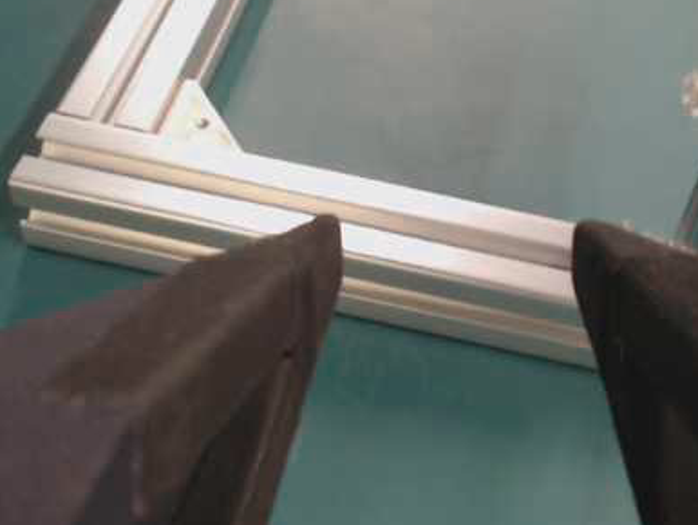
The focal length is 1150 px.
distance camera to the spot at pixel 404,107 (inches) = 16.0
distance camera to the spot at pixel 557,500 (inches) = 12.6
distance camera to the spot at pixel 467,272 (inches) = 13.0
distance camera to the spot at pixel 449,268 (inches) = 13.1
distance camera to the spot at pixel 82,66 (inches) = 16.3
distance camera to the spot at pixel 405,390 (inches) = 13.4
